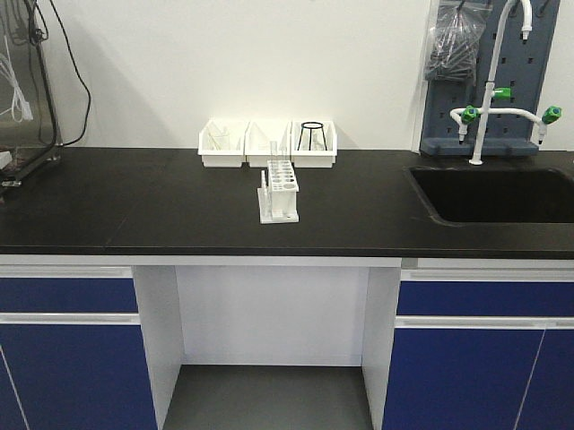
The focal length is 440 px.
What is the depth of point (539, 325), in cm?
114.1
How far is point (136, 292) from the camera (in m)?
1.147
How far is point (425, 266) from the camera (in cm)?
109.0
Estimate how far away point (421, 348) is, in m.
1.197
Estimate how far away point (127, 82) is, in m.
1.635
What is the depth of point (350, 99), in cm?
163.1
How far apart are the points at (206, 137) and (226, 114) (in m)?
0.147
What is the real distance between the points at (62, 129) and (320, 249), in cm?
123.6
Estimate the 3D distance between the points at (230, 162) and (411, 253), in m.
0.732
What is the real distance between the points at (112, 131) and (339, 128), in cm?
88.1
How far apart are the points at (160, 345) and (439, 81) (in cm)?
127.6
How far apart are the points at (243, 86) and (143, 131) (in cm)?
43.3
